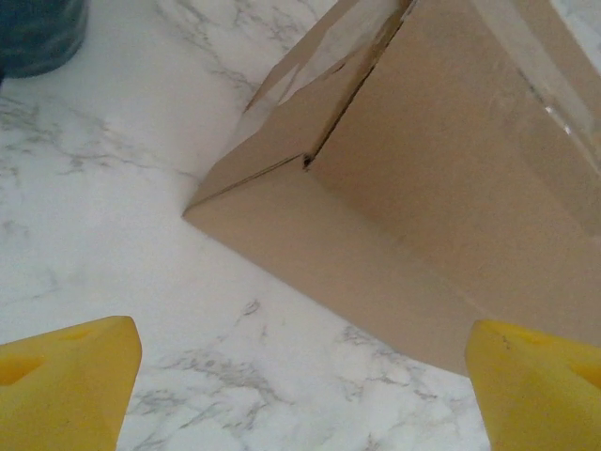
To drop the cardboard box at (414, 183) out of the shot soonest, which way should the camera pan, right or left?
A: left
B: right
A
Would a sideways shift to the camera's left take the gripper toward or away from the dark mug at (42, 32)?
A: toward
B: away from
A
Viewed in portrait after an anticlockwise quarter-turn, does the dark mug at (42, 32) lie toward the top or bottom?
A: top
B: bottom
B
